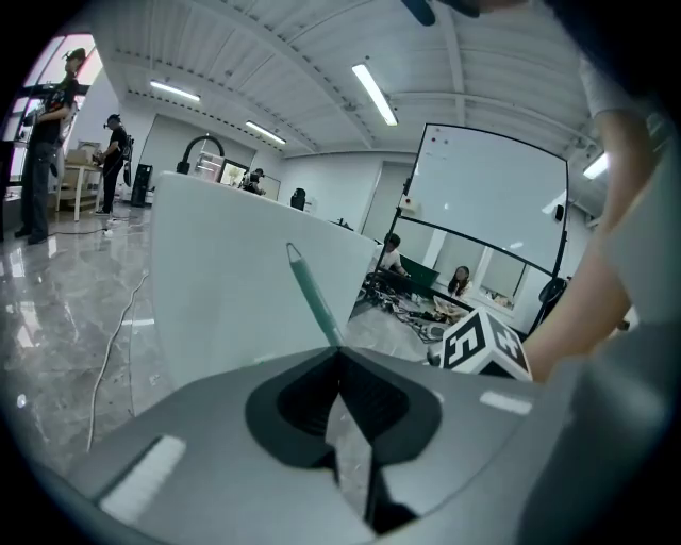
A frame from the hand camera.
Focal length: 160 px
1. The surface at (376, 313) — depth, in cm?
124.2 cm.
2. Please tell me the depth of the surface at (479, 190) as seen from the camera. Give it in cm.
74.0 cm.
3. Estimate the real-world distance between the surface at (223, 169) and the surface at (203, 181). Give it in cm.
549.8 cm.
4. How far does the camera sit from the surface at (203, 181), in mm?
142 mm.
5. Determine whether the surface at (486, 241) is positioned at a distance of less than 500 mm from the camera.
Nope.
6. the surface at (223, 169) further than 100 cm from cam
Yep.
